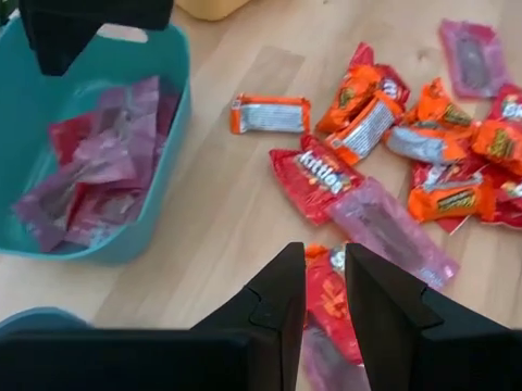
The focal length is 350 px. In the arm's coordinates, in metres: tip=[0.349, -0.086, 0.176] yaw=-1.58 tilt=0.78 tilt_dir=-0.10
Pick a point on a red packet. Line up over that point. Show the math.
Red packet: pixel (326, 299)
Where the gripper would land: (292, 318)
Gap right in the image ≈ 0.025 m
Gap up in the image ≈ 0.012 m
Image right, in the arm's axes = (cos(yaw), sin(yaw)) = (cos(-1.58), sin(-1.58)) = (-0.009, -1.000)
Image up, in the arm's axes = (-sin(yaw), cos(yaw)) = (1.000, -0.009)
Move = gap right · image right + gap up · image up = 0.025 · (-0.009, -1.000) + 0.012 · (1.000, -0.009) = (0.012, -0.025) m
Goal = tip + move = (0.349, -0.086) + (0.012, -0.025) = (0.361, -0.111) m
Distance to move = √(0.012² + (-0.025)²) = 0.028 m
Lined up to begin with (within 0.02 m)? 0.028 ≥ 0.02, so no
